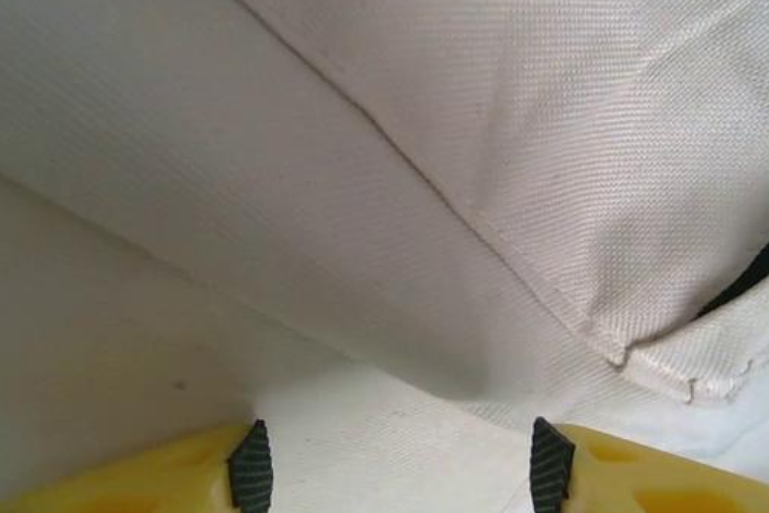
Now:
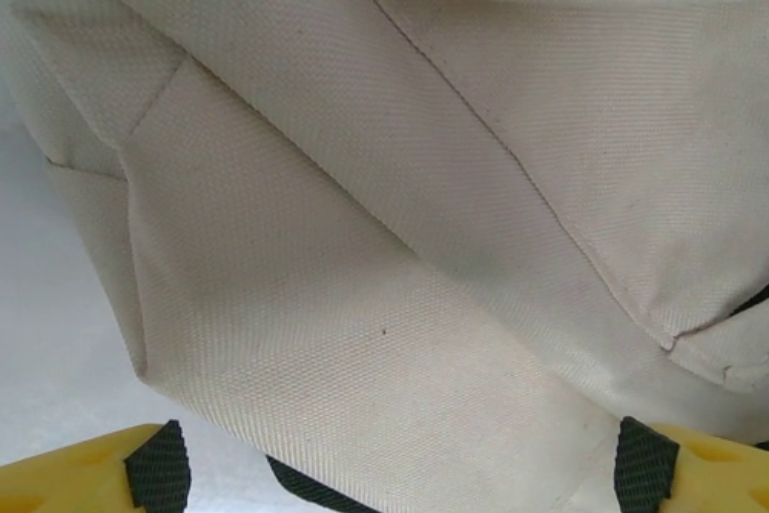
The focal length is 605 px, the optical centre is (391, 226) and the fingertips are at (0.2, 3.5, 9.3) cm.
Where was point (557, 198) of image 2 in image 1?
[445, 172]
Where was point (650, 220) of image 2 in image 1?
[582, 195]
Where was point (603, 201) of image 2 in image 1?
[516, 173]
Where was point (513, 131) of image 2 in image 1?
[358, 72]
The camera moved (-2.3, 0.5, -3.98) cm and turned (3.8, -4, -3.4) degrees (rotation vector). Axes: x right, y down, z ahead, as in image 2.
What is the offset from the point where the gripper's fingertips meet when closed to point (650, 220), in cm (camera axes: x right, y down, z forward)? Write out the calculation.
Same point in image 1: (582, 195)
Lens distortion: small
Without the rotation = (582, 195) rotated by (-3.8, 4, 3.4) degrees = (630, 248)
Parallax in y = 248 - 220 = 28 px
Pixels from centre = 248 - 226 = 22 px
Depth = (focal length · move down - pixels from centre · move ahead) / parallax = (605 · 0.5 - 22 · (-3.98)) / 28 = (302.5 - (-87.56)) / 28 = 390.06 / 28 = 13.9 cm
Right of the camera = (x - centre x) · depth / focal length = (650 - 391) · 13.9 / 605 = 6.0 cm
Down from the camera = (y - centre y) · depth / focal length = (220 - 226) · 13.9 / 605 = -0.1 cm
Offset = (right, down, depth) - fingertips = (6.0, -0.1, 13.9) - (0.2, 3.5, 9.3) = (5.8, -3.6, 4.6) cm
Between the fingers? no
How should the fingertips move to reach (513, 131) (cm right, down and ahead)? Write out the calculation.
Same point in image 1: (358, 72)
Lens distortion: small
Without the rotation = (358, 72) rotated by (-3.8, 4, 3.4) degrees = (408, 114)
Parallax in x = 408 - 513 = -105 px
Pixels from centre = 408 - 391 = 17 px
Depth = (focal length · move right - pixels from centre · move ahead) / parallax = (605 · (-2.3) - 17 · (-3.98)) / (-105) = (-1391.5 - (-67.66)) / (-105) = -1323.84 / (-105) = 12.6 cm
Right of the camera = (x - centre x) · depth / focal length = (513 - 391) · 12.6 / 605 = 2.5 cm
Down from the camera = (y - centre y) · depth / focal length = (131 - 226) · 12.6 / 605 = -2.0 cm
Offset = (right, down, depth) - fingertips = (2.5, -2.0, 12.6) - (0.2, 3.5, 9.3) = (2.3, -5.5, 3.3) cm
Between the fingers? no
